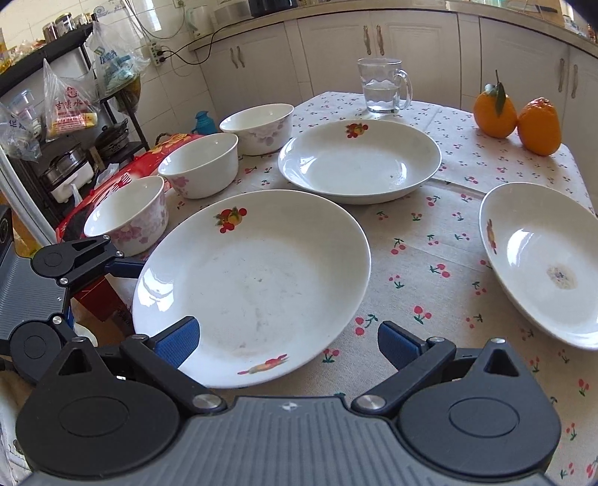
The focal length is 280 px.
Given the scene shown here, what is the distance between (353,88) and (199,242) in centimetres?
122.3

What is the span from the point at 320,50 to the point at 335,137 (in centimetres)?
107.3

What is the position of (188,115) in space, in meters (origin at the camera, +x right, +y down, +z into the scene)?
(-0.679, -0.946, 1.606)

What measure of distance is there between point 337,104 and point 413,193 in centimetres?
33.2

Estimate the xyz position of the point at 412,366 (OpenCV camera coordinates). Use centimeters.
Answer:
(3.4, 3.0, 6.8)

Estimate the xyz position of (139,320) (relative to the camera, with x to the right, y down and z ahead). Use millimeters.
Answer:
(-109, 46, 176)

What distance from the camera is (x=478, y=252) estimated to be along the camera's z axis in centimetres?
19.5

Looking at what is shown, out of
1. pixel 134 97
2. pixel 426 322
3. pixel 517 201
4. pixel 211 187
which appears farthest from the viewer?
pixel 134 97

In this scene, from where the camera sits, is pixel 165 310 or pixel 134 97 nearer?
pixel 165 310

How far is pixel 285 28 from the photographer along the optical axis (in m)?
1.03

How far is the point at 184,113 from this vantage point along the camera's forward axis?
5.174 ft

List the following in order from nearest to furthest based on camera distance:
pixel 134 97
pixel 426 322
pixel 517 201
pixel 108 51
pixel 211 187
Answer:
pixel 426 322 → pixel 517 201 → pixel 211 187 → pixel 108 51 → pixel 134 97

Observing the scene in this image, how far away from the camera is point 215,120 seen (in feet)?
5.84

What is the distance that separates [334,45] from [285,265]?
1244mm

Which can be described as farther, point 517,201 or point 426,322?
point 517,201

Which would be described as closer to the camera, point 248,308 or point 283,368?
point 283,368

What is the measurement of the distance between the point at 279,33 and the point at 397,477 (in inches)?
61.04

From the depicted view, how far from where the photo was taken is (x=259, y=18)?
1020mm

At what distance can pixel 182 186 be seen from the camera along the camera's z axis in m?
0.30

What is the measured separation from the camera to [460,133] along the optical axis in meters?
0.34

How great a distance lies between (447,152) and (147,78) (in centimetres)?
172.4

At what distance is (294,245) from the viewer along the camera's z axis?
23.4 cm

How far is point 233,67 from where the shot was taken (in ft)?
4.54
